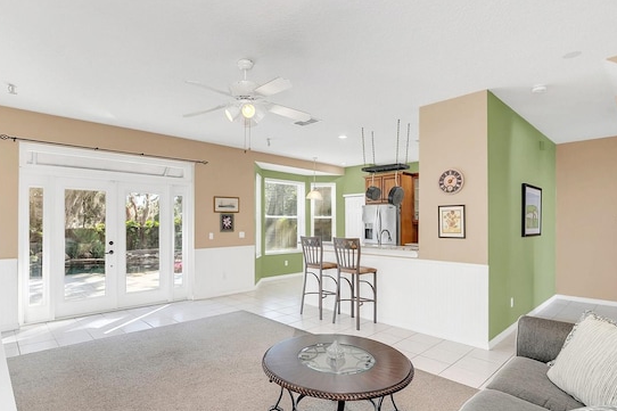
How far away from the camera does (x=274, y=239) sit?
836cm

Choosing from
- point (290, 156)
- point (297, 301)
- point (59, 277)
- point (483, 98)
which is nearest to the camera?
point (483, 98)

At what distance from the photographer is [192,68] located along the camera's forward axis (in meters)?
3.25

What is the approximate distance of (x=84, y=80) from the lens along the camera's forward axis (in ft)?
11.3

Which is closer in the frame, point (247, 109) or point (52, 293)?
point (247, 109)

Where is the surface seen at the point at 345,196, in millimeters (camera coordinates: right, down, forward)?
(937, -224, 9042)

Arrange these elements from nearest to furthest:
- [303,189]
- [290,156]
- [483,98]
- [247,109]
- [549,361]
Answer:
1. [549,361]
2. [247,109]
3. [483,98]
4. [290,156]
5. [303,189]

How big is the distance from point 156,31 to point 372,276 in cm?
379

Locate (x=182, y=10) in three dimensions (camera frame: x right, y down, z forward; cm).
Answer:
(-86, -132, 238)

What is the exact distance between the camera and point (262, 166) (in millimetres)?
7783

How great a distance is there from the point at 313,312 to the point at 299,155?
141 inches

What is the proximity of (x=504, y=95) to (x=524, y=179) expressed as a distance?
1400 mm

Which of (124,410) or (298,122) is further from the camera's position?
(298,122)

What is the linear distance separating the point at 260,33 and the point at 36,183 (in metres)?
3.87

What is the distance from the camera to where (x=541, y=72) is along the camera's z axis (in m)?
3.46

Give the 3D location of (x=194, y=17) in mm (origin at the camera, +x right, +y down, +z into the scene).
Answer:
(-809, -1316, 2455)

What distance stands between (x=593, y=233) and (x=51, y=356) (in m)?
7.81

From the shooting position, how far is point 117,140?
512cm

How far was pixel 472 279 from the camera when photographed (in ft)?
12.7

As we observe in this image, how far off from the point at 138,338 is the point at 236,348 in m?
1.22

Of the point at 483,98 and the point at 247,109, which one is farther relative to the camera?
the point at 483,98

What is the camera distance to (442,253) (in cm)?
416

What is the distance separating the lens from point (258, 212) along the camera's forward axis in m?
7.83
